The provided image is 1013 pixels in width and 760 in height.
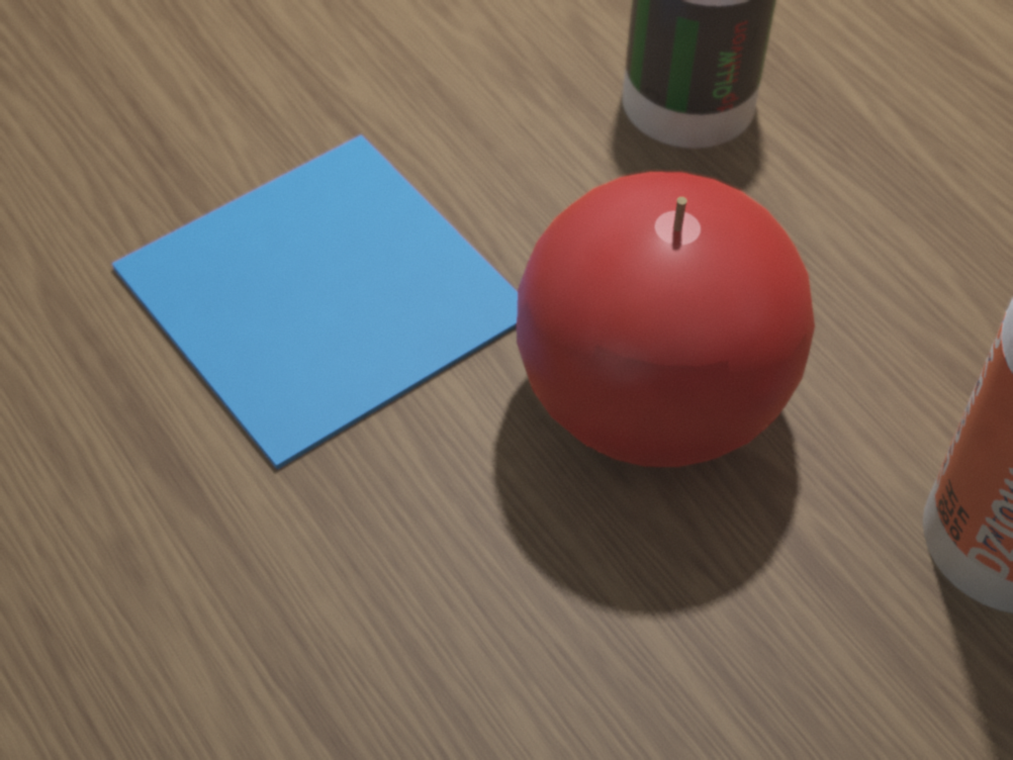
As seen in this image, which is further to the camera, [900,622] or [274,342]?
[274,342]

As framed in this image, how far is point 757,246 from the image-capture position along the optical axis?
0.418 m

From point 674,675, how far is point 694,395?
2.92 inches

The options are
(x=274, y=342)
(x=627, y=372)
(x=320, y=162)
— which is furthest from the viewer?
(x=320, y=162)

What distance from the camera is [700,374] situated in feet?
1.342

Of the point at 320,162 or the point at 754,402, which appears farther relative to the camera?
the point at 320,162

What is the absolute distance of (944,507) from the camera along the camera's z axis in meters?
0.431

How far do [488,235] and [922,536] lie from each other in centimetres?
16.3

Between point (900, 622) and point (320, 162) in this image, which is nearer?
point (900, 622)

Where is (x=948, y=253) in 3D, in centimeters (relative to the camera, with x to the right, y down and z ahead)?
(13.9, -4.0, 51.2)

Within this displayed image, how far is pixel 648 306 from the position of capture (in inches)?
16.03

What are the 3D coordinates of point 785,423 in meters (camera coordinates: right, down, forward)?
(0.081, 0.012, 0.472)

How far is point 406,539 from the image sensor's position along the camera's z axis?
44.6 centimetres

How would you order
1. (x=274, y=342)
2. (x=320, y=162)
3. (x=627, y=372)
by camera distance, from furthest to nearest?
1. (x=320, y=162)
2. (x=274, y=342)
3. (x=627, y=372)

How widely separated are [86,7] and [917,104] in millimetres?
291

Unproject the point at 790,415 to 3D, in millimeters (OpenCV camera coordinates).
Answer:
(83, 10, 474)

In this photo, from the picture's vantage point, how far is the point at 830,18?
577 millimetres

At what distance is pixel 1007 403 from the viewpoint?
385 millimetres

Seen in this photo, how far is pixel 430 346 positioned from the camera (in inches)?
19.01

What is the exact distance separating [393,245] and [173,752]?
0.570ft

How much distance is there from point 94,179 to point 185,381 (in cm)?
8.9

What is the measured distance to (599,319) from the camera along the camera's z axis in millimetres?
411

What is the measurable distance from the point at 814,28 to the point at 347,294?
7.93 inches
